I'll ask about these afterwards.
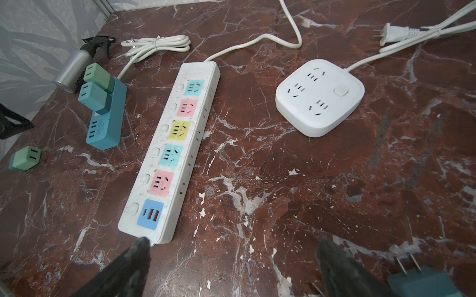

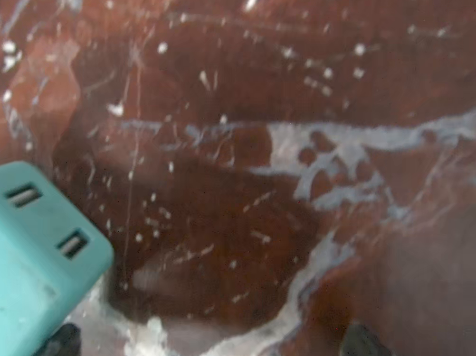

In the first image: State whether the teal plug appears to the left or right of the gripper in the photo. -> Left.
